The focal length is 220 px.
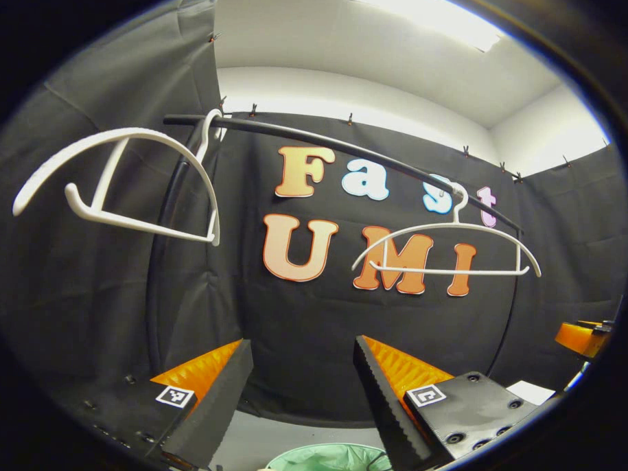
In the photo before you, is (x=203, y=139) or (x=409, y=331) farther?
(x=409, y=331)

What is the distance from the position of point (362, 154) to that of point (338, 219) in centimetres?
68.6

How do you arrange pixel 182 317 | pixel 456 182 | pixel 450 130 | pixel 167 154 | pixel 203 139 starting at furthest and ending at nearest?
pixel 450 130
pixel 456 182
pixel 182 317
pixel 167 154
pixel 203 139

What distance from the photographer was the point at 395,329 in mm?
857

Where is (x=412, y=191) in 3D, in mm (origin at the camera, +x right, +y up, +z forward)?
(473, 242, 956)

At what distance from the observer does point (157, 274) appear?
18.8 cm

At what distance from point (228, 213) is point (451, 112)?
7.904ft

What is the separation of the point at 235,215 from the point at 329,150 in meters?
0.596

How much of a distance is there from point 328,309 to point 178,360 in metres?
0.693

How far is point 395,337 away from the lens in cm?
84.8

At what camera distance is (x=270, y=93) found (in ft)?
4.929

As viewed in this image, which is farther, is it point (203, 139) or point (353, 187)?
point (353, 187)

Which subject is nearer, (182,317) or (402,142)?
(182,317)

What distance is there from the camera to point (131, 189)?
42.9 centimetres

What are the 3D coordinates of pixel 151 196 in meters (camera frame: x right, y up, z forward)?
(-0.498, 0.144, 0.531)

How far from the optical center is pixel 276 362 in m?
0.881

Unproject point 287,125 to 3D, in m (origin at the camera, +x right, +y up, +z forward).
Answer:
(-0.141, 0.699, 1.077)

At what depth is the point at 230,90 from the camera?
1493 mm

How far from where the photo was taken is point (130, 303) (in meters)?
0.434

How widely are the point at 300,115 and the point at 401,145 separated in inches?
23.48

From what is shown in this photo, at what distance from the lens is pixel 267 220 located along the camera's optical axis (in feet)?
3.218

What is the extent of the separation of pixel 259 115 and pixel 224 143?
30.7cm

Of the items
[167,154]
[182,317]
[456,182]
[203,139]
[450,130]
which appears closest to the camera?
[203,139]
